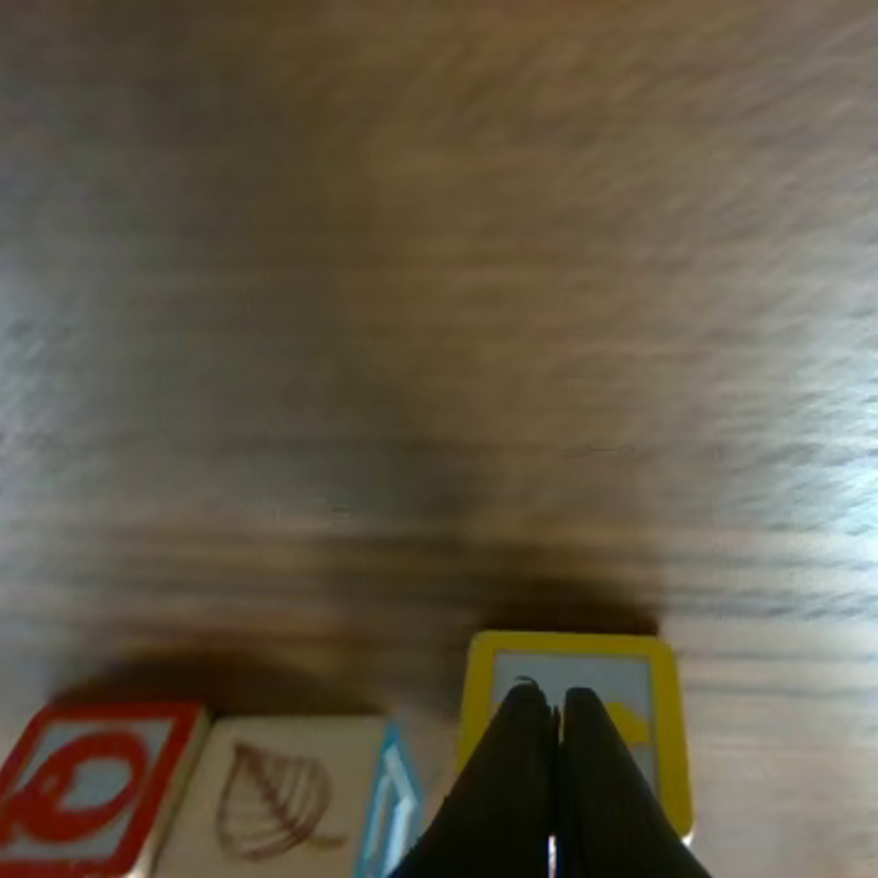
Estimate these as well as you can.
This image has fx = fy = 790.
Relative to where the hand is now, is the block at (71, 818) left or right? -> Left.
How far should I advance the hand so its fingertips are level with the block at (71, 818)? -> 1.0 cm.
